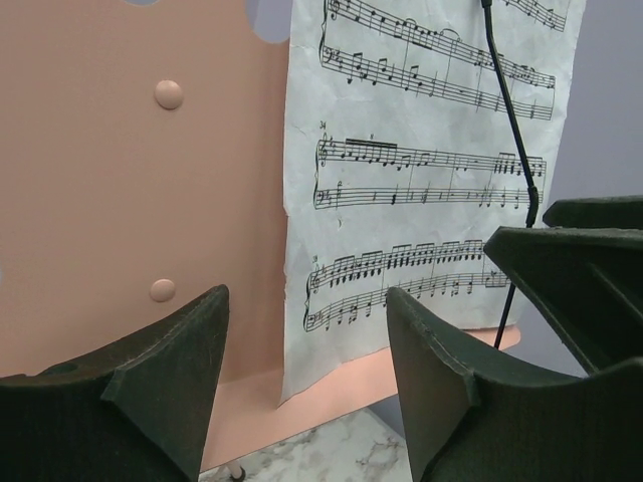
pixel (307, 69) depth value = 13.9 cm
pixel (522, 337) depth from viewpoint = 56.4 cm
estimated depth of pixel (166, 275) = 13.5 cm
